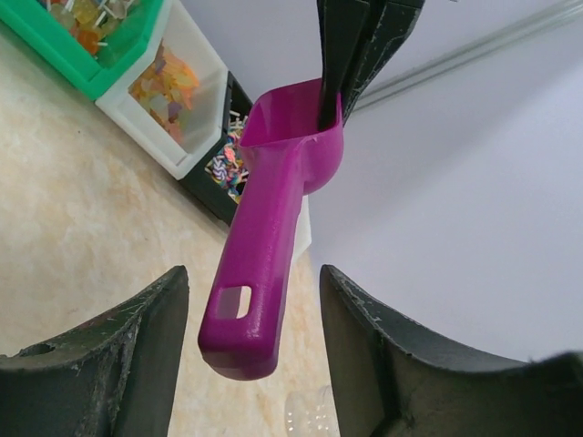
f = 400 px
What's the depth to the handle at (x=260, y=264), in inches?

It's 5.0 inches away.

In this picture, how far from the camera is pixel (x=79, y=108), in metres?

Approximately 0.364 metres.

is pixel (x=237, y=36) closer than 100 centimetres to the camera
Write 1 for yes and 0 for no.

1

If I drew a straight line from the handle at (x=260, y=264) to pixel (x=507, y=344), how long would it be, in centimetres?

approx 65.9 centimetres

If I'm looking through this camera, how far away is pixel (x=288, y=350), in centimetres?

60.2 centimetres, roughly.

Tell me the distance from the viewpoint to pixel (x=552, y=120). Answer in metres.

Estimated at 0.741 metres.

